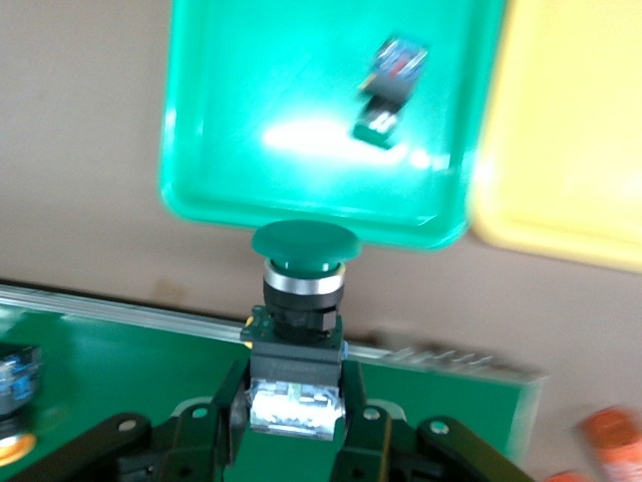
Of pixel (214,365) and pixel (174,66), pixel (214,365) is higher.
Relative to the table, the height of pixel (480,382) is 2.7 inches.
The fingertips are 7.2 inches off the table.
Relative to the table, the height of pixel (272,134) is 0.0 inches.
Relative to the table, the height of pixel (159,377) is 2.8 inches.
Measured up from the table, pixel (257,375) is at 8.2 inches.
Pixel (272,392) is 8.2 inches above the table.
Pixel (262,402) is 8.3 inches above the table.
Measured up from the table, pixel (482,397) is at 2.7 inches.
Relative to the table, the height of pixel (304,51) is 0.0 inches.
